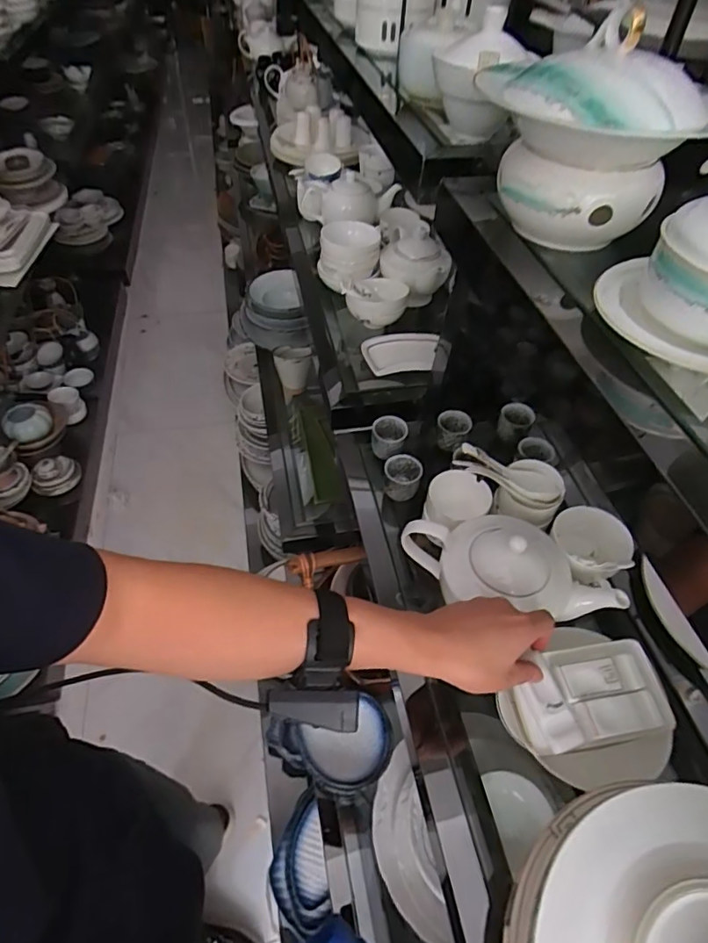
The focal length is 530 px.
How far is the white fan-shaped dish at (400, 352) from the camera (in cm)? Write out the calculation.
Endpoints: (360, 351), (438, 342)
Physical size ≈ 13.4 cm
Size in the image = √((438 - 360)² + (351 - 342)²) = 79 px
Depth = focal length × physical size / size in the image = 530 × 13.4 / 79 = 89.9 cm
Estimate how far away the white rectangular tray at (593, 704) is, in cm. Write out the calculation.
Endpoints: (518, 712), (658, 679)
Physical size ≈ 13.6 cm
Size in the image = √((658 - 518)² + (712 - 679)²) = 144 px
Depth = focal length × physical size / size in the image = 530 × 13.6 / 144 = 50.1 cm
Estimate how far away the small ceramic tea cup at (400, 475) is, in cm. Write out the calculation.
Endpoints: (402, 453), (402, 502)
Physical size ≈ 6.5 cm
Size in the image = 502 - 453 = 49 px
Depth = focal length × physical size / size in the image = 530 × 6.5 / 49 = 70.3 cm
